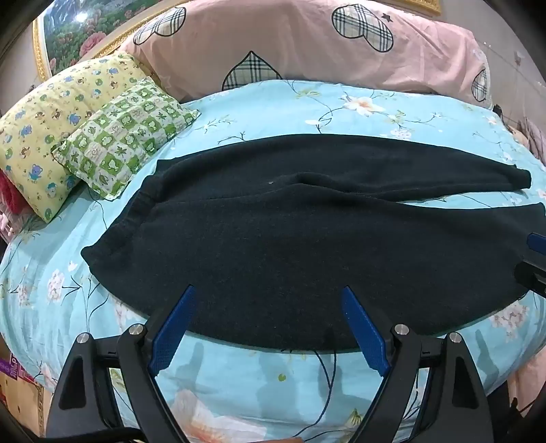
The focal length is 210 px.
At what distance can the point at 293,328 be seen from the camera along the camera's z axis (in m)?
0.144

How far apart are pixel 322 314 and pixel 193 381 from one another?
11.6 cm

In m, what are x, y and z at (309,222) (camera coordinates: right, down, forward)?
(0.040, -0.007, 0.203)

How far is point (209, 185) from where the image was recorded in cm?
27.8

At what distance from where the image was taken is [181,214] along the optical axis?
0.245 metres

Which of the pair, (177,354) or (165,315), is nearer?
(165,315)

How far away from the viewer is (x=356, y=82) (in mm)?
475

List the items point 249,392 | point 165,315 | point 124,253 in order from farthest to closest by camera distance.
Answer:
point 124,253
point 249,392
point 165,315

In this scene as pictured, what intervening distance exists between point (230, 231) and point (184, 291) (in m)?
0.118

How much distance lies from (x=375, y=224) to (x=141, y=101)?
56.8cm

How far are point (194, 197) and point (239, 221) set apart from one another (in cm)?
9.0

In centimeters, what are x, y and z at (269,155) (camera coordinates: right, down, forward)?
(0.1, -10.8, 29.5)

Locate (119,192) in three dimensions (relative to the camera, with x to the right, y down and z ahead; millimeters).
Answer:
(-286, -72, 329)

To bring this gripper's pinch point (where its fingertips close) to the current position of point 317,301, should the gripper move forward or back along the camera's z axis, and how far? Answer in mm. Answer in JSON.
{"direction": "forward", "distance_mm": 23}

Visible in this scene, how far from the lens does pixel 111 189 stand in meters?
0.330

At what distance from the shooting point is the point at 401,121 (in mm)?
356

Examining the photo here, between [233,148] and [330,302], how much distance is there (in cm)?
25.4

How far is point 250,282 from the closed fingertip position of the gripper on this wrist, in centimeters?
4.6

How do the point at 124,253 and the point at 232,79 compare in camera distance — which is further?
the point at 232,79

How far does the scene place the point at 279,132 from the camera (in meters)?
0.368

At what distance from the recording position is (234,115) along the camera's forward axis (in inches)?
17.79

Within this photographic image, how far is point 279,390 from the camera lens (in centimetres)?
11.9

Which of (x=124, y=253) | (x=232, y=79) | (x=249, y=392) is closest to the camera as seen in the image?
(x=249, y=392)

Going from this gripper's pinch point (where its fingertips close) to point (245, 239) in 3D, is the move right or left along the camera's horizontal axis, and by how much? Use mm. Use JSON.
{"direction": "left", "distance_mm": 22}

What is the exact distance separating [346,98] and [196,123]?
39.3 centimetres

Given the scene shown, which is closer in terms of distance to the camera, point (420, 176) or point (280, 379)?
point (280, 379)

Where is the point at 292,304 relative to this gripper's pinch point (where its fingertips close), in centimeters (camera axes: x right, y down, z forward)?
(1.9, 2.4, 2.5)
